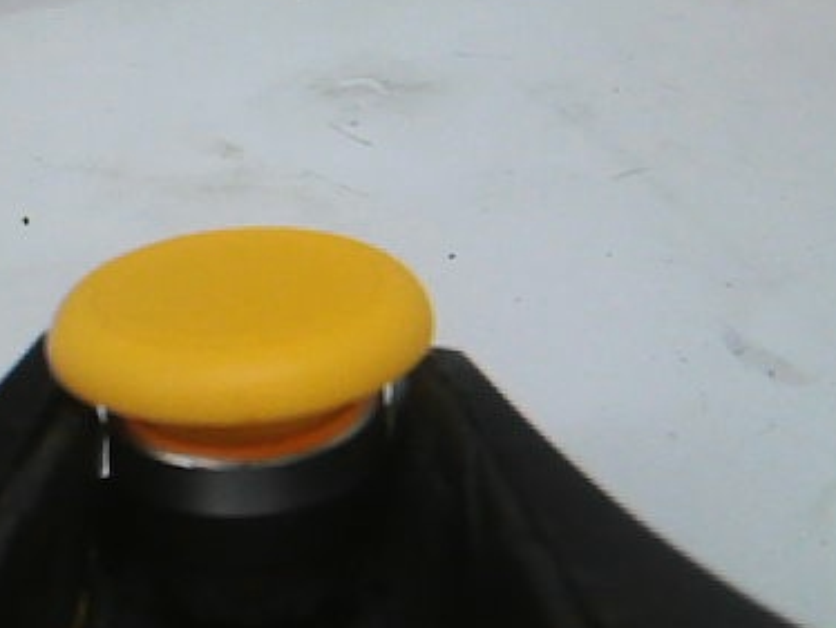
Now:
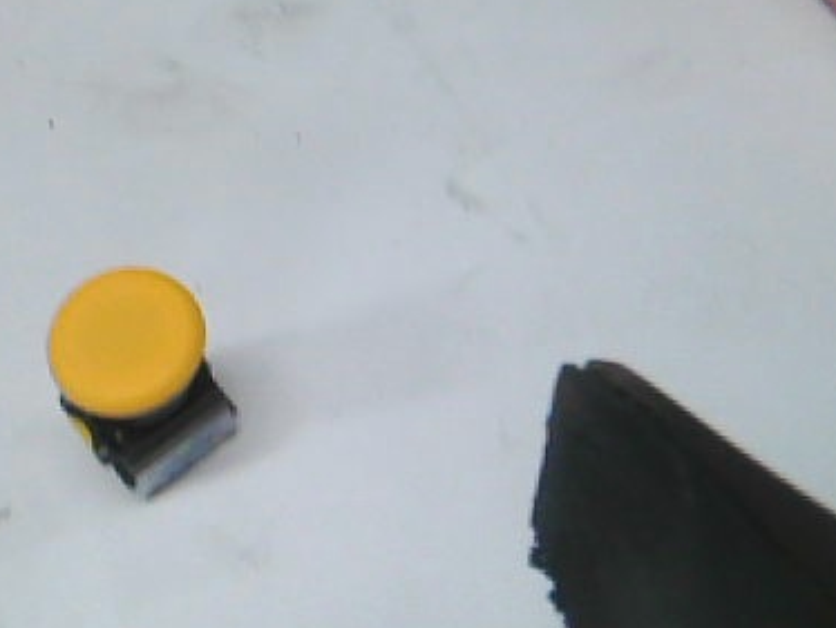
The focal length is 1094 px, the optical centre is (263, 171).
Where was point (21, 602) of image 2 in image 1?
out of view
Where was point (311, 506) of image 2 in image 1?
out of view
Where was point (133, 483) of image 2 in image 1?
out of view
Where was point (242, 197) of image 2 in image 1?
hidden
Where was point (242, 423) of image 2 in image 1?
out of view
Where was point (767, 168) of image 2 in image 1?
out of view
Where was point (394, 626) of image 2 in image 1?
out of view
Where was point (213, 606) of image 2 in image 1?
out of view
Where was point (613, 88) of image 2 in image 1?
out of view
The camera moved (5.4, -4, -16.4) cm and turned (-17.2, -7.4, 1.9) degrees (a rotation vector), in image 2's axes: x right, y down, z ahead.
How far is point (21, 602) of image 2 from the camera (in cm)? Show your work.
In image 1: out of view, so can't triangulate
Depth by eye ~ 30.3 cm
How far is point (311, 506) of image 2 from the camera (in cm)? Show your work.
In image 1: out of view, so can't triangulate
Depth by eye ~ 31.2 cm
